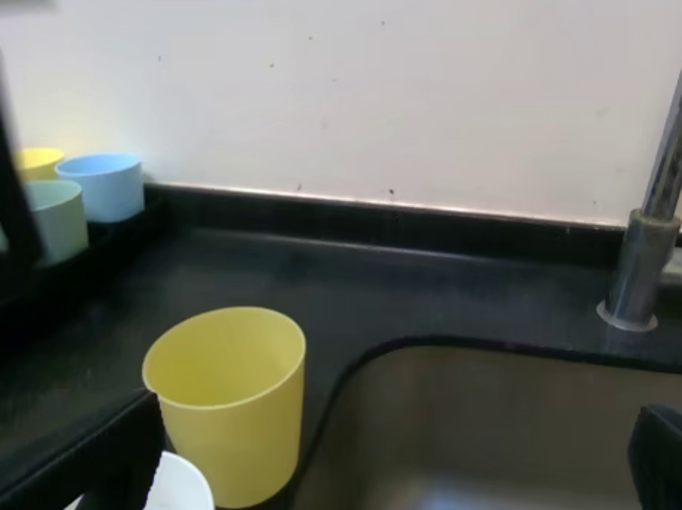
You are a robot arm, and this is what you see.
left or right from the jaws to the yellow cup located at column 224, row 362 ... left
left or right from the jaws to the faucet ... right
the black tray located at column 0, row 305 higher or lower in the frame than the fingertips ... higher
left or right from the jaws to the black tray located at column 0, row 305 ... left
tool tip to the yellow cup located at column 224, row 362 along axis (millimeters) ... 136
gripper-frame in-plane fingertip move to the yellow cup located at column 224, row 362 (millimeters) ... 102 to the left, 107 down
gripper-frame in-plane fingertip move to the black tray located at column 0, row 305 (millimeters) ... 289 to the left, 118 down
